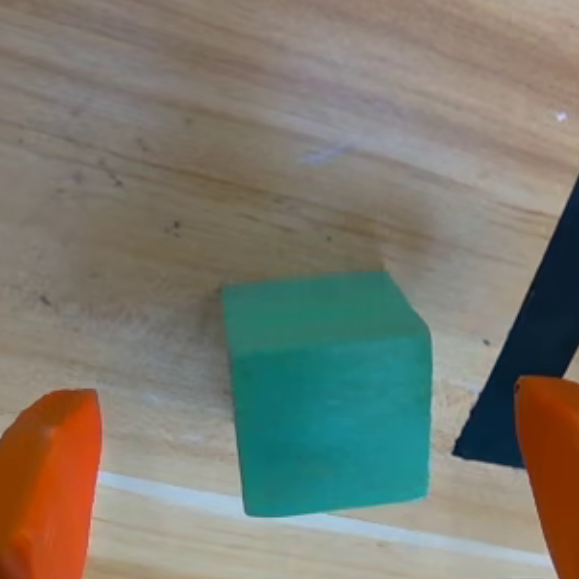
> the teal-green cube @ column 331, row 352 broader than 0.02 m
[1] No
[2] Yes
[2]
